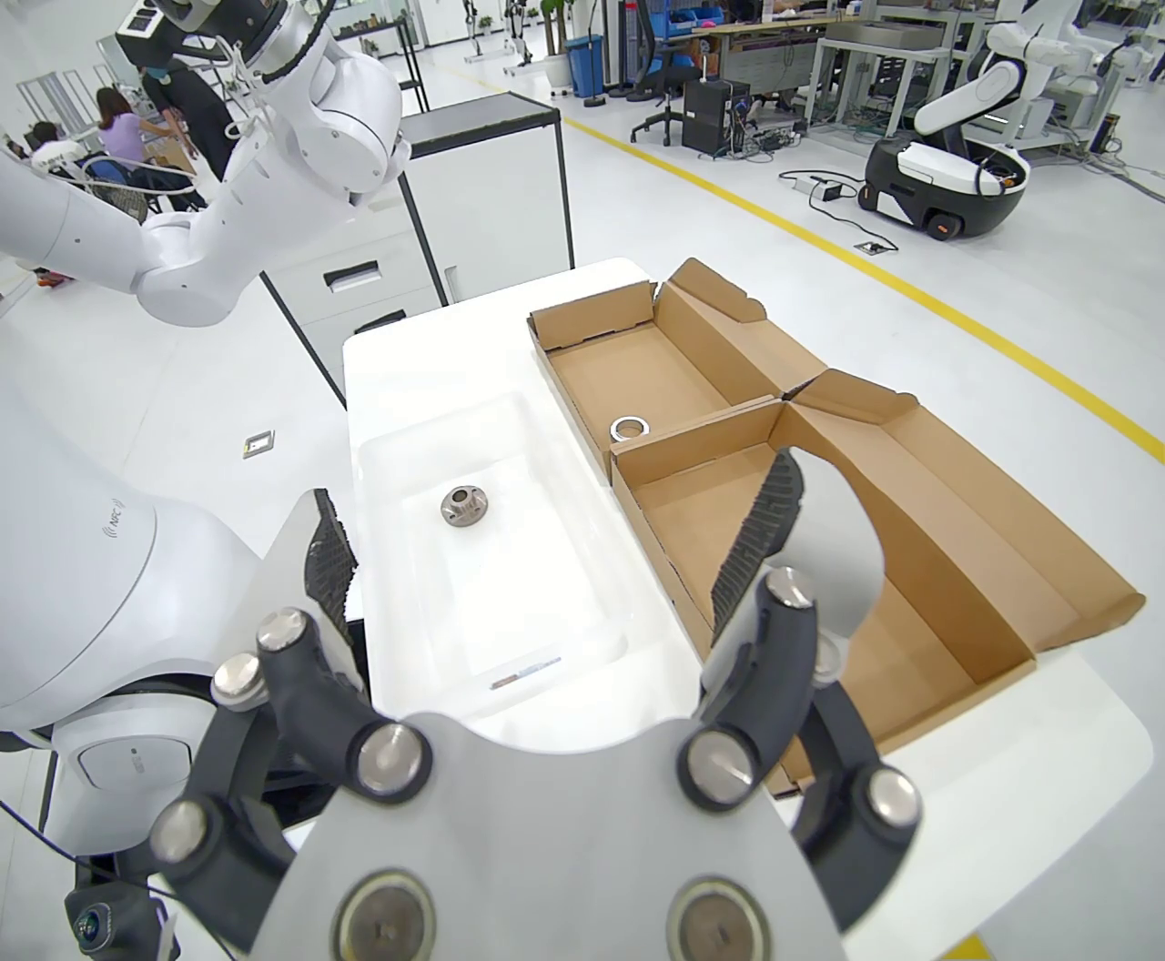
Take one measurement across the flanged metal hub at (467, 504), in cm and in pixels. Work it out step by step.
True span ~ 5.4 cm
Edges: (441, 513), (486, 498)
Apparent span = sqrt((486 - 441)**2 + (513 - 498)**2) = 47 px
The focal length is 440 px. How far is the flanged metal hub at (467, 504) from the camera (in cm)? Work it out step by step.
Distance from the camera = focal length * true span / apparent span = 440 * 5.4 / 47 = 50.6 cm
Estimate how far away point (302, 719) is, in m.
0.06
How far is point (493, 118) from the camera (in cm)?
95.1
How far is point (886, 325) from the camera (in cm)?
169.9
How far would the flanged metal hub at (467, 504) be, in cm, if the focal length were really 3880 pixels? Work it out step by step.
Distance from the camera = focal length * true span / apparent span = 3880 * 5.4 / 47 = 445.8 cm
